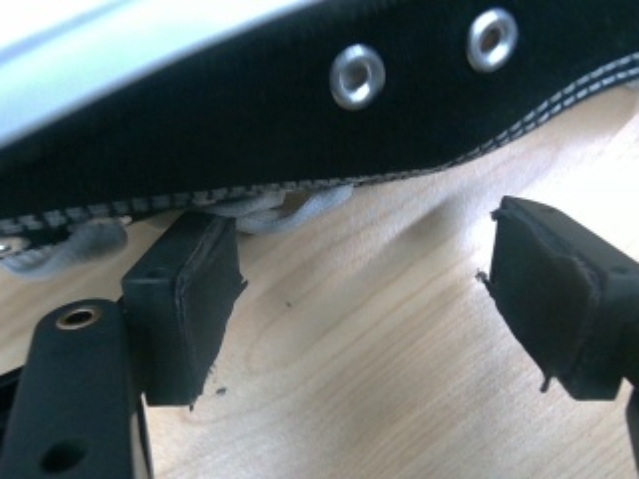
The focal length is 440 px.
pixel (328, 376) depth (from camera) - 118 mm
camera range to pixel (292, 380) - 119 mm
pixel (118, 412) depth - 53 mm
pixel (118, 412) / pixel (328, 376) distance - 72 mm
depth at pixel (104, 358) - 62 mm
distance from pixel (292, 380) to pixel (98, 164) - 75 mm
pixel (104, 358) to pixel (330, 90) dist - 52 mm
